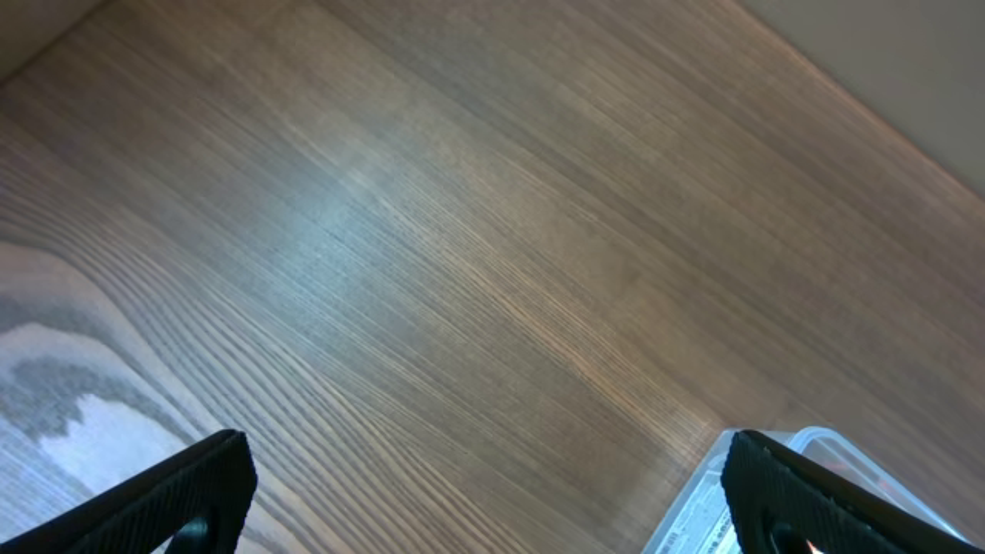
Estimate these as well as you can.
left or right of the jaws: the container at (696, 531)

right

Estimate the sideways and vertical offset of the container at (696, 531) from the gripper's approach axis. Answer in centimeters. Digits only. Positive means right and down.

(15.4, 26.8)

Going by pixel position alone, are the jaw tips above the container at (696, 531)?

yes

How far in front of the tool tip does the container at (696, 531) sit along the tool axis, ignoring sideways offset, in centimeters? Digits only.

18.4

